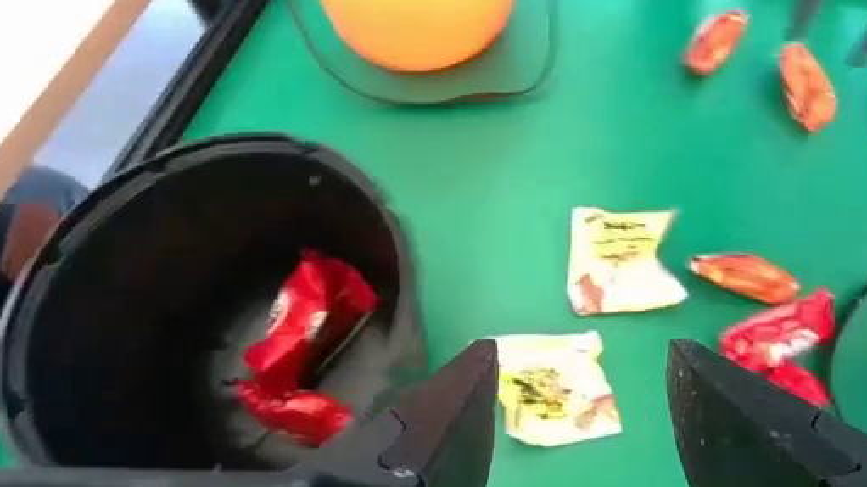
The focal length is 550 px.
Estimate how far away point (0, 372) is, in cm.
22.1
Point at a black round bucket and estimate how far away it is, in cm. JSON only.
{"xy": [138, 309], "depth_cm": 29.2}
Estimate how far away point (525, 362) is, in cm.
33.3
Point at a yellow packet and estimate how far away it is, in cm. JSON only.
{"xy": [620, 279], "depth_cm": 36.0}
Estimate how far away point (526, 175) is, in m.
0.414
